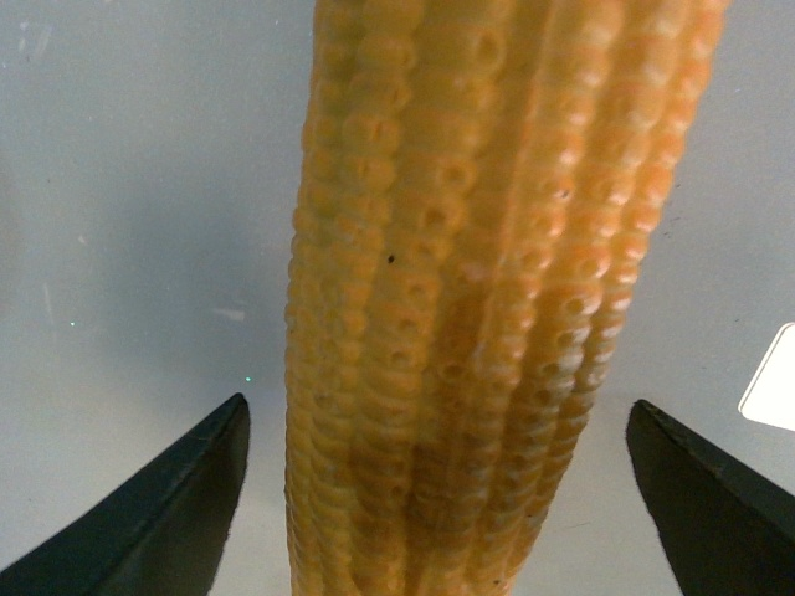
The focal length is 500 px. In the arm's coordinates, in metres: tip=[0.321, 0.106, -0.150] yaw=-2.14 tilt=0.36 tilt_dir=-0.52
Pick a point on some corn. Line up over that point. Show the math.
Corn: pixel (435, 312)
Spot straight below the gripper: (436, 414)
Gap right in the picture ≈ -0.004 m
Gap up in the picture ≈ 0.028 m
Picture right, in the arm's axes = (cos(yaw), sin(yaw)) = (cos(-2.14), sin(-2.14)) = (-0.539, -0.842)
Picture up, in the arm's axes = (-sin(yaw), cos(yaw)) = (0.842, -0.539)
Move = gap right * picture right + gap up * picture up = -0.004 * (-0.539, -0.842) + 0.028 * (0.842, -0.539) = (0.026, -0.012) m
New position = tip + move = (0.321, 0.106) + (0.026, -0.012) = (0.347, 0.094) m
Distance to move = sqrt(0.026^2 + (-0.012)^2) = 0.029 m
Already lined up (within 0.02 m)? 0.029 >= 0.02, so no
